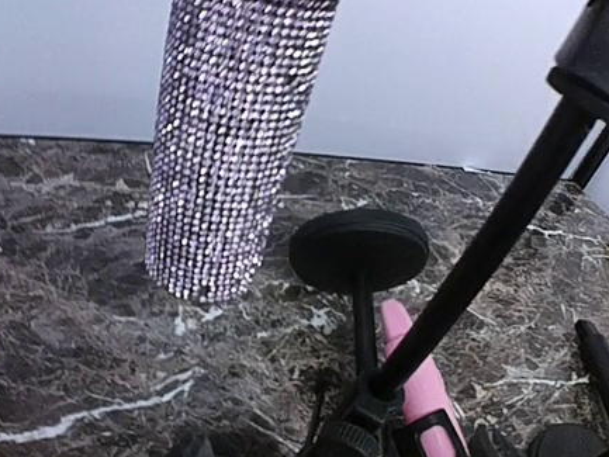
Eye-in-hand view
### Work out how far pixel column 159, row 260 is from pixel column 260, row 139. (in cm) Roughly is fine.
5 cm

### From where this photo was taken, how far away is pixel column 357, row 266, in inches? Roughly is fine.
15 in

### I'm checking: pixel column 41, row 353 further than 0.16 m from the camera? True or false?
true

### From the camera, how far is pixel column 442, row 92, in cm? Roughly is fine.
64 cm

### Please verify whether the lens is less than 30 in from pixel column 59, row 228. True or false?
true

